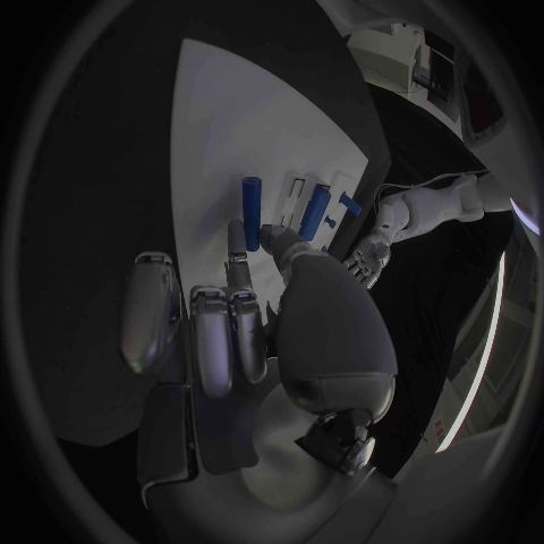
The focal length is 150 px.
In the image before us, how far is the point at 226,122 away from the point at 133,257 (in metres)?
0.110

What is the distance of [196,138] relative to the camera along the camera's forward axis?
0.266 ft

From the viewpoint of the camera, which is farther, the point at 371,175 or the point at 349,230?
the point at 349,230

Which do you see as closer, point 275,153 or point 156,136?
point 156,136

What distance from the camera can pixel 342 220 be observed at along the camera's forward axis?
1.282 ft

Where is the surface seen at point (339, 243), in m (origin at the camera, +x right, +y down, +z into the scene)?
(0.251, -0.079, 0.502)

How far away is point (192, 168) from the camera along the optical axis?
3.57 inches

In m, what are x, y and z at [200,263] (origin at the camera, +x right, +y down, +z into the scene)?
(-0.068, -0.006, 0.143)

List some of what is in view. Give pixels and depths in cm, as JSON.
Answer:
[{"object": "peg", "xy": [253, 204], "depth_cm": 11.9}, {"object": "board", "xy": [227, 126], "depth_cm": 8.9}]

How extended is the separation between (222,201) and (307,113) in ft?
0.374

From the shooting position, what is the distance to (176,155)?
0.079 metres

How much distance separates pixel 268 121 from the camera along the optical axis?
0.106 meters

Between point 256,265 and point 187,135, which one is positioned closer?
point 187,135

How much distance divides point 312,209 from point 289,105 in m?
0.102

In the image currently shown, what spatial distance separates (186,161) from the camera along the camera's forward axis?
8.5cm

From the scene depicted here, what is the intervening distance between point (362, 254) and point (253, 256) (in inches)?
13.71

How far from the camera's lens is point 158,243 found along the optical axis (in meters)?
0.105

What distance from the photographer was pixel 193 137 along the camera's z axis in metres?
0.079
